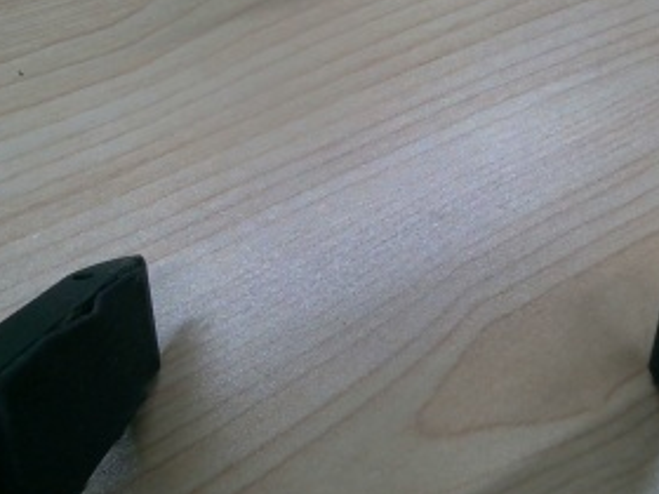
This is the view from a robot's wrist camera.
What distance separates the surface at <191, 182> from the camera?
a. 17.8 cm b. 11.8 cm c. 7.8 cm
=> b.
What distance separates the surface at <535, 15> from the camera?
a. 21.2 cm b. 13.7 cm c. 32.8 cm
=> b.
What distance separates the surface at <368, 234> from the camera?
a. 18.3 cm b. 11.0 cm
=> b.
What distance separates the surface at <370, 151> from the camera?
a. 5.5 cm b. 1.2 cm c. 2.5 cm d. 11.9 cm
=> d.
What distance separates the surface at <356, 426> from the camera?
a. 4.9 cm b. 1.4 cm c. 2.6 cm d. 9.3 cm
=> d.
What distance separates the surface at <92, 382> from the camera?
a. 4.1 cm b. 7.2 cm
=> b.
